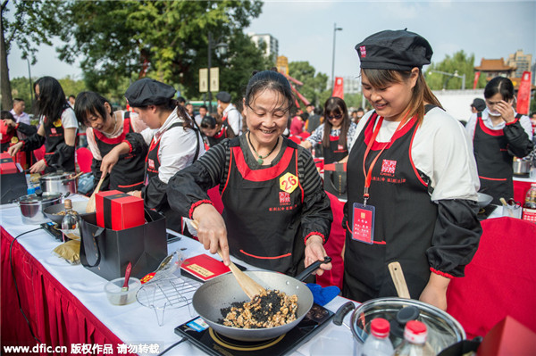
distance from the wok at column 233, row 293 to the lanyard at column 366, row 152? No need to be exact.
2 feet

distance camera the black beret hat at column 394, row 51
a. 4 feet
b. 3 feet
a. 4 feet

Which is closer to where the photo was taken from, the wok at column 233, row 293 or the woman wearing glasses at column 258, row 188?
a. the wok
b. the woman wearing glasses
a. the wok

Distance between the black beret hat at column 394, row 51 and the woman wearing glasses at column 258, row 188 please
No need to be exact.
2 feet

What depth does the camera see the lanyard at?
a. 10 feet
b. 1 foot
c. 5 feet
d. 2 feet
c. 5 feet

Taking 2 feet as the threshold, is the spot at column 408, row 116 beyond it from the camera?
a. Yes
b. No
a. Yes

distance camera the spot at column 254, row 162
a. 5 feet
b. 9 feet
a. 5 feet

